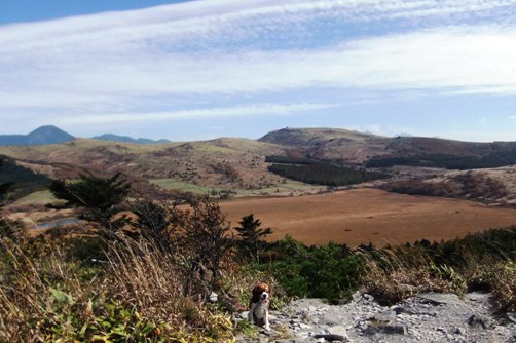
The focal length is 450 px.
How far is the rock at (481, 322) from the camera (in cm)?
628.1
